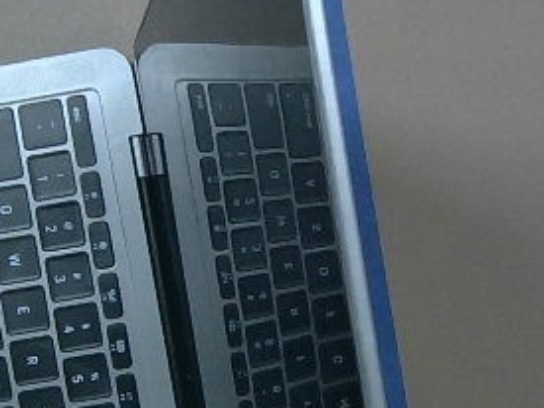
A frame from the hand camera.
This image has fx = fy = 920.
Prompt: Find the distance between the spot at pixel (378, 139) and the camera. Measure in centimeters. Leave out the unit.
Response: 34.4

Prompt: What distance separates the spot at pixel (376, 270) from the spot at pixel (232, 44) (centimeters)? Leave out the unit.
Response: 13.9

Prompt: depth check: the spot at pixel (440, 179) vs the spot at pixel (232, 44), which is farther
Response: spot at pixel (440, 179)

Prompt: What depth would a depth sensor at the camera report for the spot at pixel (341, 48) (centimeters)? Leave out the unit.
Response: 34.6

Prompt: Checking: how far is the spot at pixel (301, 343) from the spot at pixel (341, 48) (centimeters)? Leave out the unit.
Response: 11.2

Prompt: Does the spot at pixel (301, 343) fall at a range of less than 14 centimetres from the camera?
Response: No.

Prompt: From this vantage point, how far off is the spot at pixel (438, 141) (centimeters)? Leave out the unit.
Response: 34.3

